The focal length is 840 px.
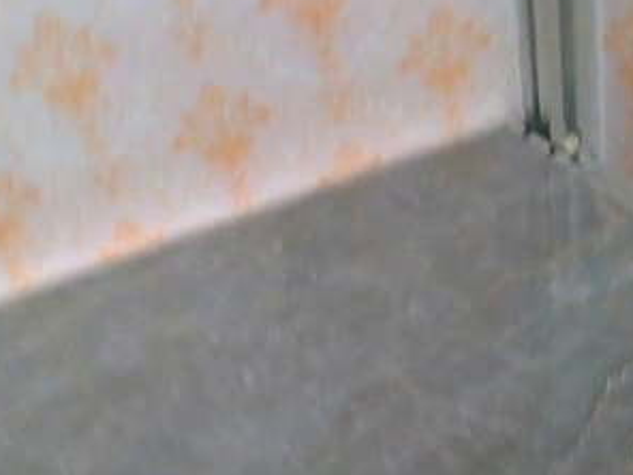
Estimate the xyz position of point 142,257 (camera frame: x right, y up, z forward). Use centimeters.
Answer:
(-9.7, -1.2, 46.2)

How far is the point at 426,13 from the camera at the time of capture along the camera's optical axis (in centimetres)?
50.7

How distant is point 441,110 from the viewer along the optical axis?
1.757 feet

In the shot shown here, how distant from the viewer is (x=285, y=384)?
342 mm

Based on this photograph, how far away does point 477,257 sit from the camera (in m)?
0.393

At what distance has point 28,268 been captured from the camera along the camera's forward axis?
1.618 feet

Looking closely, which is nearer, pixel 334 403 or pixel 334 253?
pixel 334 403

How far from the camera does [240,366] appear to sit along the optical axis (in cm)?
35.9

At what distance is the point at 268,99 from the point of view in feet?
1.636

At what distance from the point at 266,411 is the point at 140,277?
5.68 inches

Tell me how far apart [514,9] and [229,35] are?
0.574ft

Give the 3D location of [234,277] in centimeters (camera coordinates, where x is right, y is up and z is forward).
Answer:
(-4.2, -2.0, 42.3)

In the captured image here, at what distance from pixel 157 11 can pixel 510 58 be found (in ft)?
0.720

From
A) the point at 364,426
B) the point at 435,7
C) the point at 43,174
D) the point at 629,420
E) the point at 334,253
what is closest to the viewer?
the point at 629,420

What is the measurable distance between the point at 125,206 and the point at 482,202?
0.208 meters

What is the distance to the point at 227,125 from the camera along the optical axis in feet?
1.632

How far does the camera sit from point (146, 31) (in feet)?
1.516

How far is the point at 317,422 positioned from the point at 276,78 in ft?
0.791

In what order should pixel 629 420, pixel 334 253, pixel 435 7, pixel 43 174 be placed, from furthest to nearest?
pixel 435 7 → pixel 43 174 → pixel 334 253 → pixel 629 420

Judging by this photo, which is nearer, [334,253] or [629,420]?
[629,420]

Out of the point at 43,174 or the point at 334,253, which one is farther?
the point at 43,174

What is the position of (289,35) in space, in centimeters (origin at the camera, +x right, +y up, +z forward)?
(-1.6, 11.4, 48.7)

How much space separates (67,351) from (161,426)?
8.7 cm
